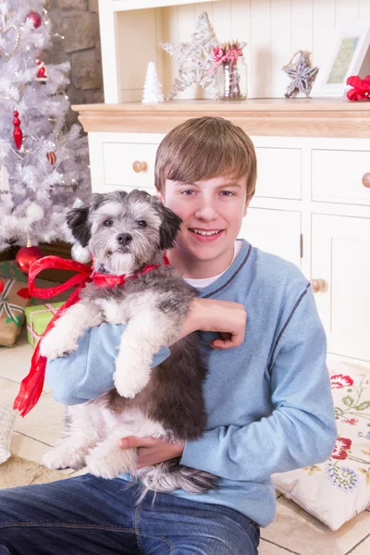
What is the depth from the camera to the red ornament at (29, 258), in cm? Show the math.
Opposite edges: (36, 247), (19, 268)
Physical size across the line of sight ≈ 13.4 cm
Size in pixels = √((36 - 19)² + (268 - 247)²) = 27 px
Focal length ≈ 720 px
Depth = focal length · physical size / size in pixels = 720 · 13.4 / 27 = 357.3 cm
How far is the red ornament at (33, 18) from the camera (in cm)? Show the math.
Opposite edges: (29, 11), (40, 25)
Physical size across the line of sight ≈ 8.5 cm
Size in pixels = √((40 - 29)² + (25 - 11)²) = 18 px
Depth = focal length · physical size / size in pixels = 720 · 8.5 / 18 = 340.0 cm
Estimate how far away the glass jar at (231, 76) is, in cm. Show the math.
Opposite edges: (239, 57), (239, 100)
Physical size across the line of sight ≈ 19.7 cm
Size in pixels = 100 - 57 = 43 px
Depth = focal length · physical size / size in pixels = 720 · 19.7 / 43 = 329.9 cm
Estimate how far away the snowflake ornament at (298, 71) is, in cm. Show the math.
Opposite edges: (305, 50), (305, 97)
Physical size across the line of sight ≈ 21.0 cm
Size in pixels = 97 - 50 = 47 px
Depth = focal length · physical size / size in pixels = 720 · 21.0 / 47 = 321.7 cm
